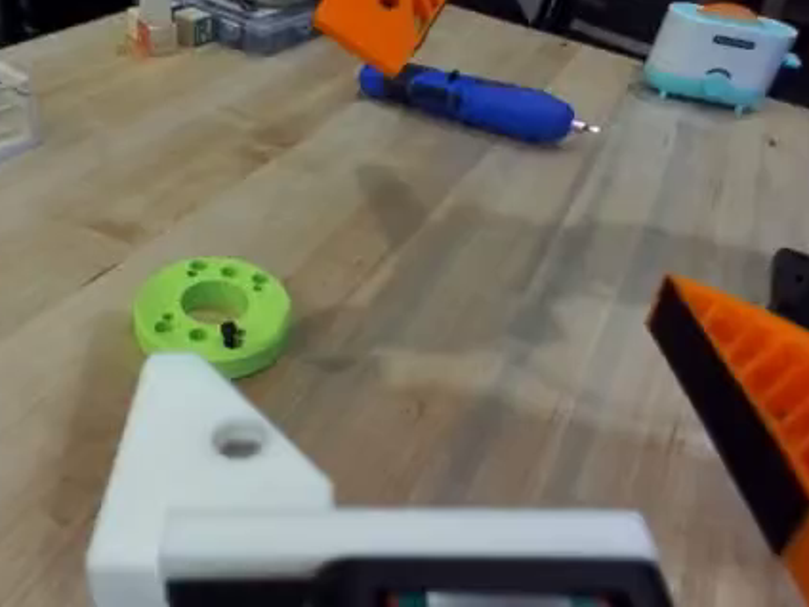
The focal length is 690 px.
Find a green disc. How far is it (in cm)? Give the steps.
Location: (212, 291)
Edges: (141, 289), (284, 335)
Span in pixels = √((284 − 141)² + (335 − 289)²) = 150 px
True span ≈ 8.6 cm
Distance from the camera = focal length × true span / span in pixels = 690 × 8.6 / 150 = 39.6 cm
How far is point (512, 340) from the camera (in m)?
0.43
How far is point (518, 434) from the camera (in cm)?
36.9
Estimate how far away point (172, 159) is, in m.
0.55
